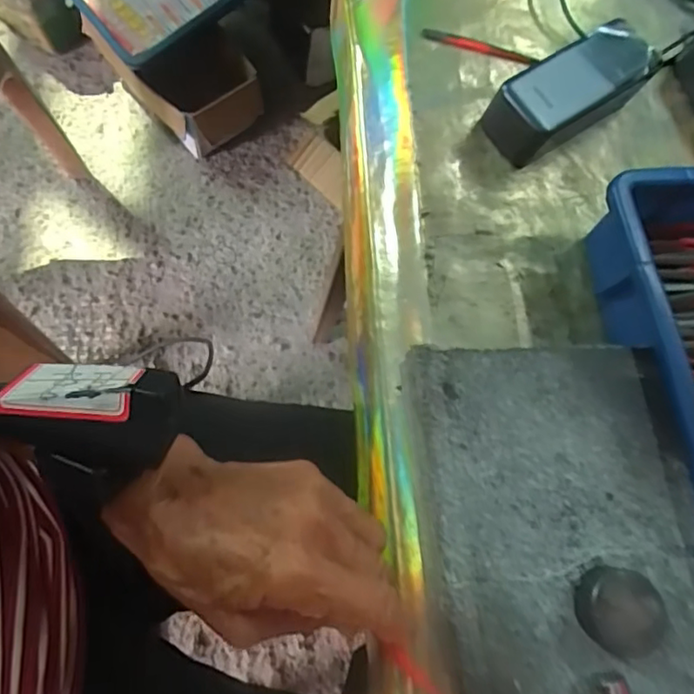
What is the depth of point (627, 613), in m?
0.291
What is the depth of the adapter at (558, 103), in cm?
45.6
